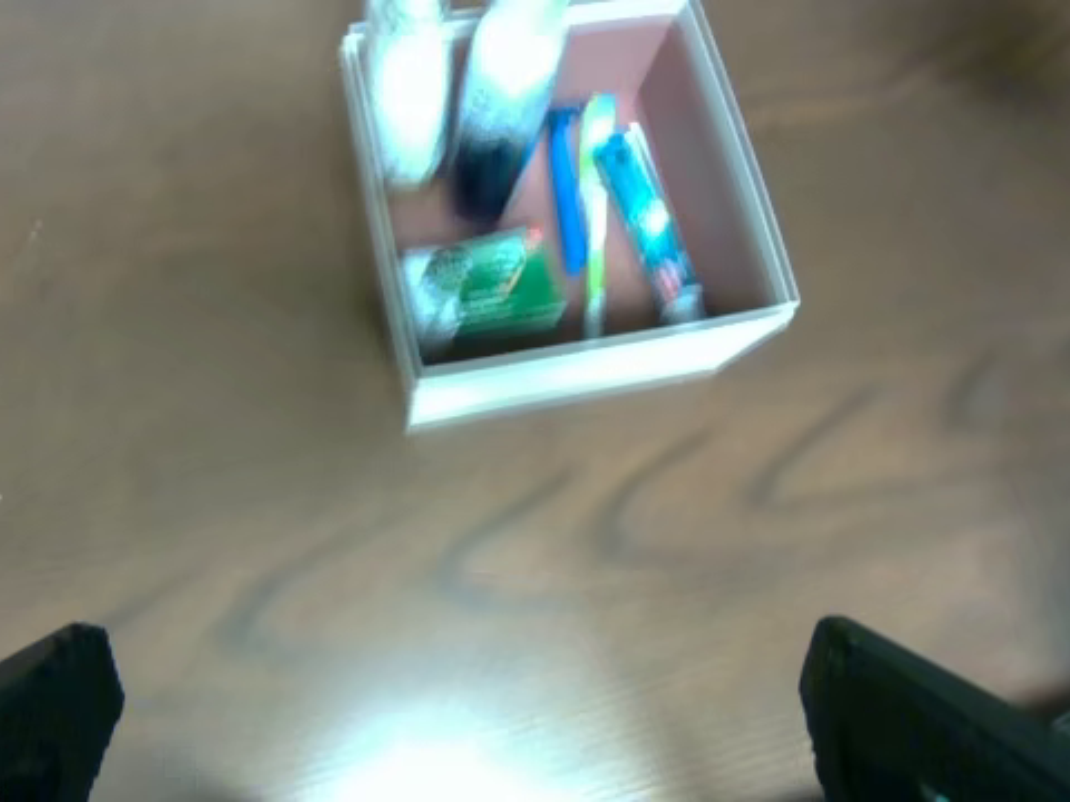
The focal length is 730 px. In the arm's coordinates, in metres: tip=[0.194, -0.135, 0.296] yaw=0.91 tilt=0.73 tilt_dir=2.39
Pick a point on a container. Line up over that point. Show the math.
Container: at (643, 54)
Going straight down, the gripper lands at: (389, 613)
Error right in the image ≈ 0.138 m
Error up in the image ≈ 0.320 m
Image right, in the arm's axes = (cos(yaw), sin(yaw)) = (cos(0.91), sin(0.91)) = (0.614, 0.790)
Image up, in the arm's axes = (-sin(yaw), cos(yaw)) = (-0.790, 0.614)
Move = error right × image right + error up × image up = 0.138 × (0.614, 0.790) + 0.320 × (-0.790, 0.614) = (-0.168, 0.305) m
Goal = tip + move = (0.194, -0.135) + (-0.168, 0.305) = (0.026, 0.170) m
Length of the move = √((-0.168)² + 0.305²) = 0.348 m
Lined up before moving (within 0.02 m)? 0.348 ≥ 0.02, so no
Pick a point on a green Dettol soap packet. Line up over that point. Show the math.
Green Dettol soap packet: at (484, 292)
Going straight down, the gripper lands at: (389, 613)
Error right in the image ≈ 0.047 m
Error up in the image ≈ 0.173 m
Image right, in the arm's axes = (cos(yaw), sin(yaw)) = (cos(0.91), sin(0.91)) = (0.614, 0.790)
Image up, in the arm's axes = (-sin(yaw), cos(yaw)) = (-0.790, 0.614)
Move = error right × image right + error up × image up = 0.047 × (0.614, 0.790) + 0.173 × (-0.790, 0.614) = (-0.108, 0.143) m
Goal = tip + move = (0.194, -0.135) + (-0.108, 0.143) = (0.086, 0.008) m
Length of the move = √((-0.108)² + 0.143²) = 0.179 m
Lined up before moving (within 0.02 m)? 0.179 ≥ 0.02, so no
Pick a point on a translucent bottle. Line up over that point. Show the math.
Translucent bottle: at (409, 45)
Going straight down, the gripper lands at: (389, 613)
Error right in the image ≈ -0.003 m
Error up in the image ≈ 0.230 m
Image right, in the arm's axes = (cos(yaw), sin(yaw)) = (cos(0.91), sin(0.91)) = (0.614, 0.790)
Image up, in the arm's axes = (-sin(yaw), cos(yaw)) = (-0.790, 0.614)
Move = error right × image right + error up × image up = -0.003 × (0.614, 0.790) + 0.230 × (-0.790, 0.614) = (-0.184, 0.139) m
Goal = tip + move = (0.194, -0.135) + (-0.184, 0.139) = (0.010, 0.004) m
Length of the move = √((-0.184)² + 0.139²) = 0.231 m
Lined up before moving (within 0.02 m)? 0.231 ≥ 0.02, so no
